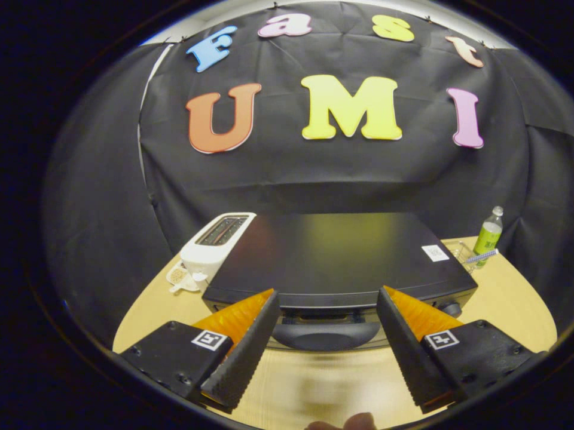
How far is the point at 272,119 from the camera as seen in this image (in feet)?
1.892

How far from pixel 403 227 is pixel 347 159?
1.270 feet

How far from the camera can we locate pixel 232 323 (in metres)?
0.094

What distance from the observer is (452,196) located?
1.788 feet

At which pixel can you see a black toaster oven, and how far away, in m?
(336, 254), 0.244 m

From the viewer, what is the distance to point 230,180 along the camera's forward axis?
2.155ft

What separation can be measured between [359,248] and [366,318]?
117mm

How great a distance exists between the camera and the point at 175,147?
0.620 meters

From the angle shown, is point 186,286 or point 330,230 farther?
point 186,286

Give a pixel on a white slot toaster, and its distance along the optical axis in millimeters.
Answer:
(217, 241), 355 millimeters

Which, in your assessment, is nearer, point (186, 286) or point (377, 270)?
point (377, 270)

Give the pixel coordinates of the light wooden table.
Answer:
(515, 310)

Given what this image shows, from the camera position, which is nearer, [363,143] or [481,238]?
[481,238]

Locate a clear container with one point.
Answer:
(467, 254)

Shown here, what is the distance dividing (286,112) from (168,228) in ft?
2.274

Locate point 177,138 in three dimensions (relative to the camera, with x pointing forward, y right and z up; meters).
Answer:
(0.610, -0.460, 0.339)

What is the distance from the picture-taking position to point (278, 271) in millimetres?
224

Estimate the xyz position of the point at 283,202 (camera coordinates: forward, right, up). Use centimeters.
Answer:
(66.6, -1.4, 4.8)

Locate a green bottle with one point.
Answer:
[488,234]

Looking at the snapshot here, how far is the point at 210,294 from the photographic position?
0.623ft

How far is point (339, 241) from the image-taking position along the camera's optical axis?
0.272m

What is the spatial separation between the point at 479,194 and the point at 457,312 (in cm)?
76.7
